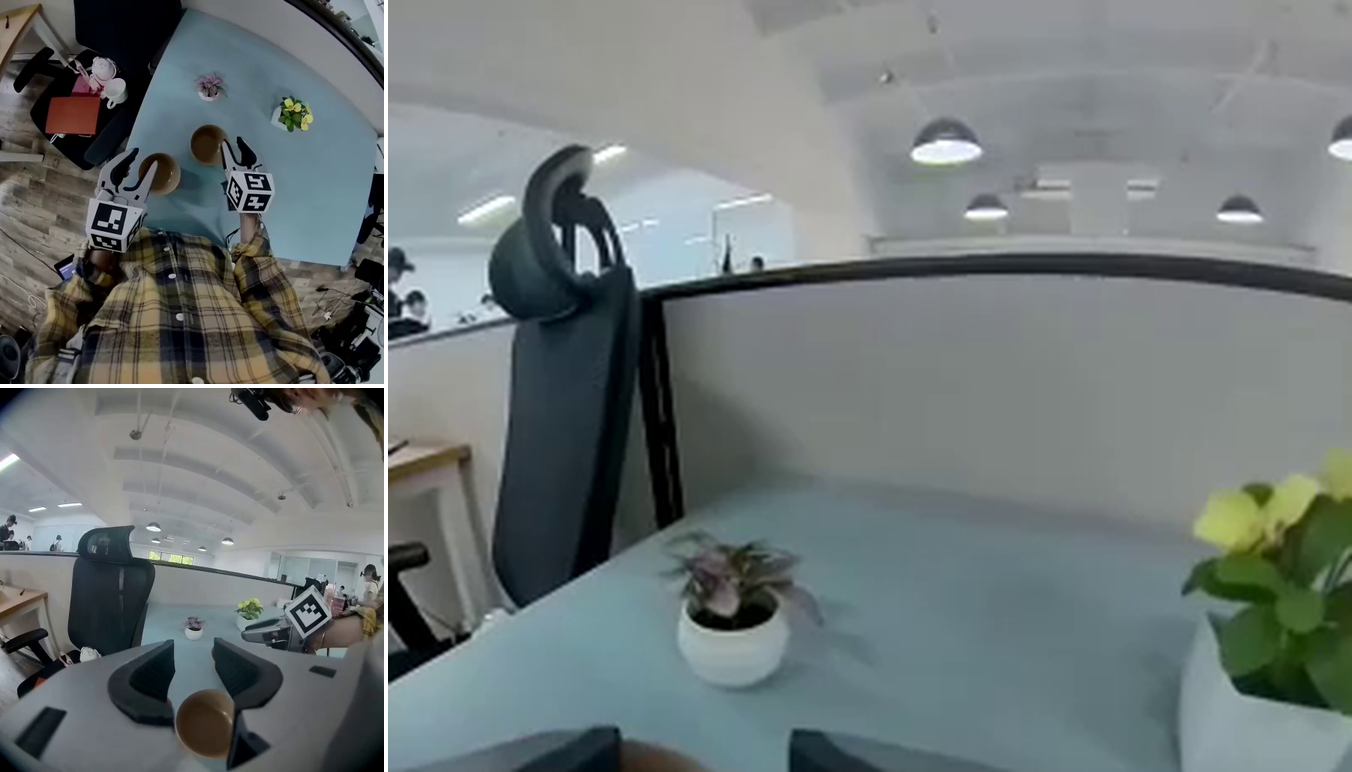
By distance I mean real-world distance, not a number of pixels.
Find the distance between point (1045, 649) and point (959, 259).
15 in
Work out how far point (673, 459) is from the camera's viewpoint.
27 in
Need depth of point (1045, 690) from the camera.
10 in
What's the depth of point (466, 359) in this frame?
31 in
Tell which is farther away: point (1045, 649) or point (959, 259).
point (959, 259)
